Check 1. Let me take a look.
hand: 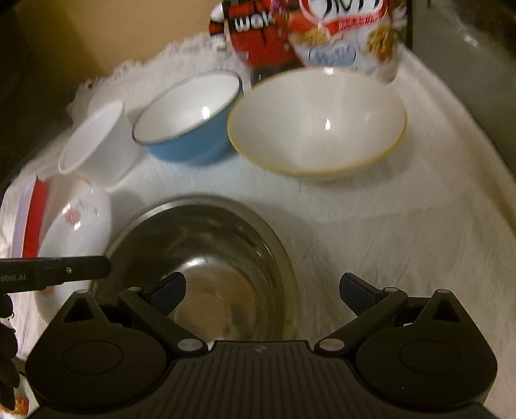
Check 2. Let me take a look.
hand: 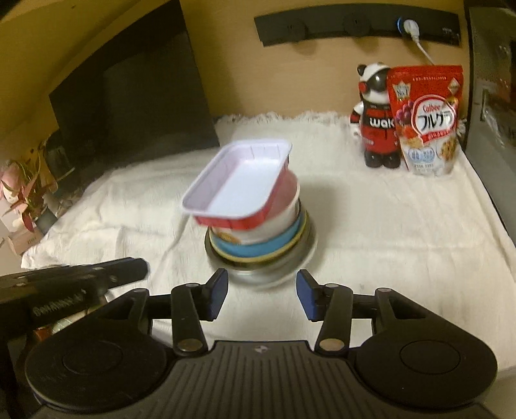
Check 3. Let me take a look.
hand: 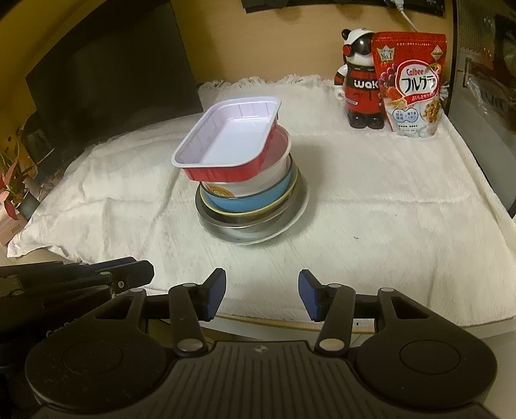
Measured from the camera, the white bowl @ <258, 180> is 30.1 centimeters away.
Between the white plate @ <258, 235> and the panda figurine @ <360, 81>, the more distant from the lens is the panda figurine.
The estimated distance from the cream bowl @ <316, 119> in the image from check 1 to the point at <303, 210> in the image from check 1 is 10.8 centimeters.
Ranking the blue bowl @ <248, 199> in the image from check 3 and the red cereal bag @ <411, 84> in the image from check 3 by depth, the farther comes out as the red cereal bag.
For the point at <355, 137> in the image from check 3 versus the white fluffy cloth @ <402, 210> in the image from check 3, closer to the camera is the white fluffy cloth @ <402, 210> in the image from check 3.
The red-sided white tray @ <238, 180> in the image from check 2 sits 36.7 centimeters from the camera.
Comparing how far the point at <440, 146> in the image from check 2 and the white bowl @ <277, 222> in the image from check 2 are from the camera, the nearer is the white bowl @ <277, 222> in the image from check 2.
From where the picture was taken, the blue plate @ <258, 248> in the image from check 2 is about 32.6 centimeters away.
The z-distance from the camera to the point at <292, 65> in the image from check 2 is 51.5 centimeters.
